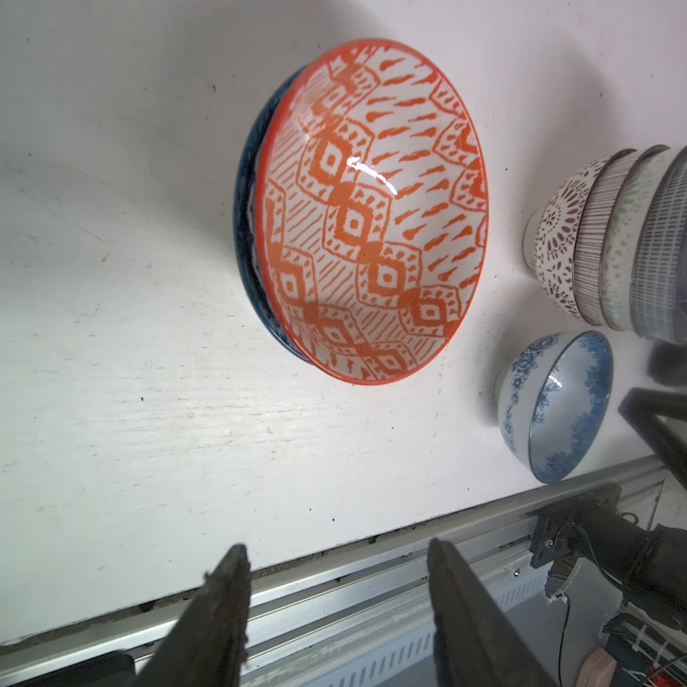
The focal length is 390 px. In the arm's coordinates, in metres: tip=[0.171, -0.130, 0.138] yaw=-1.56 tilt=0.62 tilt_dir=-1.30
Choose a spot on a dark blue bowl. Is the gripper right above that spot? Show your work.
Dark blue bowl: at (249, 157)
Going straight down, the gripper lands at: (200, 379)
Offset right in the image ≈ 0.010 m
Offset up in the image ≈ 0.091 m
Image right, in the arm's axes = (cos(yaw), sin(yaw)) = (cos(-1.56), sin(-1.56)) = (0.011, -1.000)
Image up, in the arm's axes = (-sin(yaw), cos(yaw)) = (1.000, 0.011)
Move = offset right * image right + offset up * image up = 0.010 * (0.011, -1.000) + 0.091 * (1.000, 0.011) = (0.091, -0.009) m
Goal = tip + move = (0.171, -0.130) + (0.091, -0.009) = (0.262, -0.139) m
Distance to move = sqrt(0.091^2 + (-0.009)^2) = 0.091 m
Lined up (within 0.02 m)? 0.091 >= 0.02, so no
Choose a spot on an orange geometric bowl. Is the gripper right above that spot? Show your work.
Orange geometric bowl: at (372, 207)
Going straight down, the gripper lands at: (200, 379)
Offset right in the image ≈ 0.088 m
Offset up in the image ≈ 0.076 m
Image right, in the arm's axes = (cos(yaw), sin(yaw)) = (cos(-1.56), sin(-1.56)) = (0.011, -1.000)
Image up, in the arm's axes = (-sin(yaw), cos(yaw)) = (1.000, 0.011)
Move = offset right * image right + offset up * image up = 0.088 * (0.011, -1.000) + 0.076 * (1.000, 0.011) = (0.077, -0.087) m
Goal = tip + move = (0.171, -0.130) + (0.077, -0.087) = (0.248, -0.217) m
Distance to move = sqrt(0.077^2 + (-0.087)^2) = 0.116 m
Lined up (within 0.02 m)? 0.116 >= 0.02, so no
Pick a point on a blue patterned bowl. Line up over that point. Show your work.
Blue patterned bowl: at (576, 387)
Going straight down, the gripper lands at: (200, 379)
Offset right in the image ≈ 0.306 m
Offset up in the image ≈ -0.069 m
Image right, in the arm's axes = (cos(yaw), sin(yaw)) = (cos(-1.56), sin(-1.56)) = (0.011, -1.000)
Image up, in the arm's axes = (-sin(yaw), cos(yaw)) = (1.000, 0.011)
Move = offset right * image right + offset up * image up = 0.306 * (0.011, -1.000) + (-0.069) * (1.000, 0.011) = (-0.066, -0.307) m
Goal = tip + move = (0.171, -0.130) + (-0.066, -0.307) = (0.105, -0.437) m
Distance to move = sqrt((-0.066)^2 + (-0.307)^2) = 0.314 m
Already lined up (within 0.02 m)? 0.314 >= 0.02, so no
